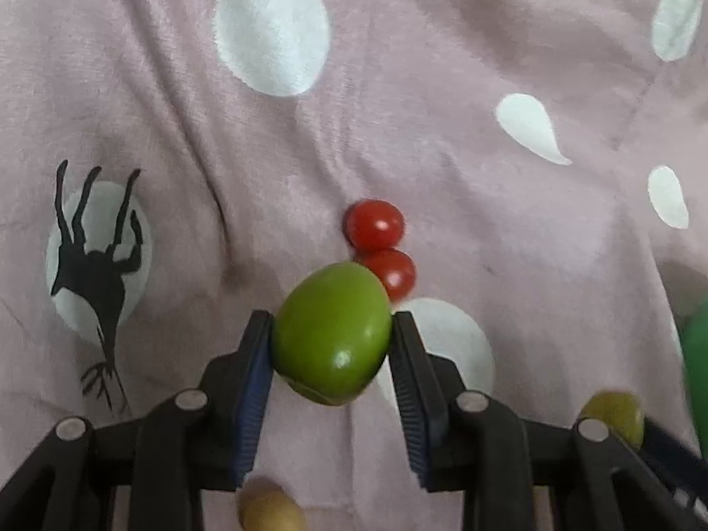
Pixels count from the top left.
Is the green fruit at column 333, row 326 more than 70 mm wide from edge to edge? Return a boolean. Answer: false
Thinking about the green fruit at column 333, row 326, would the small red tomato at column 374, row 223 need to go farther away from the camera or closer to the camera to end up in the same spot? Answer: closer
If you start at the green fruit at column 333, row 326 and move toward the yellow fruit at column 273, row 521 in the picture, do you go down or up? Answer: down
